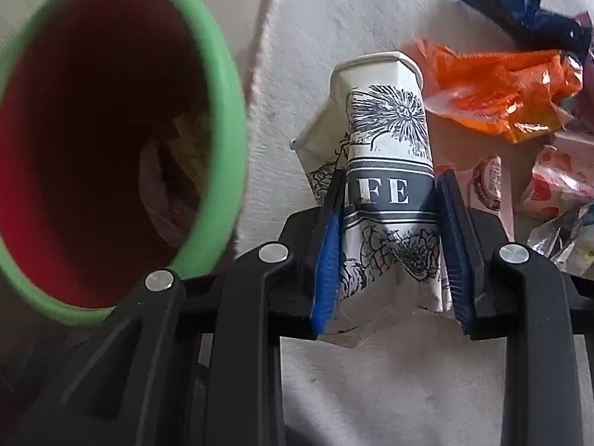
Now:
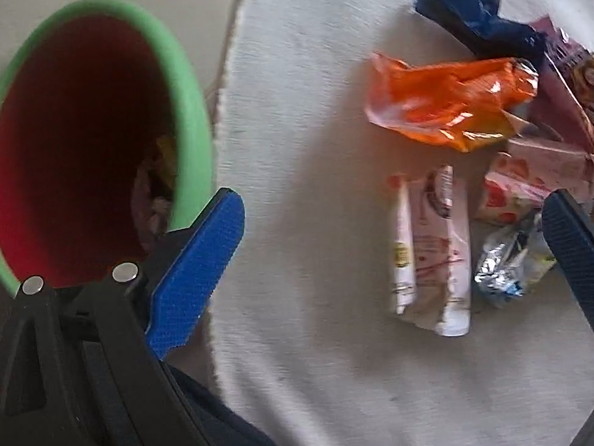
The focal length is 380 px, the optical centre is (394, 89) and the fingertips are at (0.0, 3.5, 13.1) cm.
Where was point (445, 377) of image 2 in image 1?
[480, 374]
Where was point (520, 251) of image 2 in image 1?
[564, 246]
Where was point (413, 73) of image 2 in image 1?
[461, 60]
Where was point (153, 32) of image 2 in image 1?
[187, 1]
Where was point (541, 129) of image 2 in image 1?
[580, 124]
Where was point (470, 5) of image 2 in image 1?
out of view
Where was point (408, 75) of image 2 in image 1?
[456, 62]
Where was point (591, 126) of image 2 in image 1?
out of view
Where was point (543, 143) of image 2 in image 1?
[585, 138]
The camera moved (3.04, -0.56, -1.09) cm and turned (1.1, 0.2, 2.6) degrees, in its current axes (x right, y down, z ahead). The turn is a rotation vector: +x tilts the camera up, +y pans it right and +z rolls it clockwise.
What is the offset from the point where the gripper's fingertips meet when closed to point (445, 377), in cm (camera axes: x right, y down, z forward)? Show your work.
In image 1: (480, 374)
Lens distortion: too large to triangulate
Depth ≈ 20.1 cm
Right of the camera ≈ 3.5 cm
Down from the camera ≈ 19.5 cm
Offset = (right, down, depth) − fingertips = (3.5, 19.5, 20.1) − (0.0, 3.5, 13.1) = (3.5, 16.0, 7.0) cm
Would the fingertips close on that exact spot? no
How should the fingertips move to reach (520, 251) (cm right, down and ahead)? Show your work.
In image 1: (564, 246)
Lens distortion: too large to triangulate
Depth ≈ 21.2 cm
Right of the camera ≈ 7.9 cm
Down from the camera ≈ 10.1 cm
Offset = (right, down, depth) − fingertips = (7.9, 10.1, 21.2) − (0.0, 3.5, 13.1) = (7.9, 6.6, 8.1) cm
Would the fingertips close on that exact spot? no
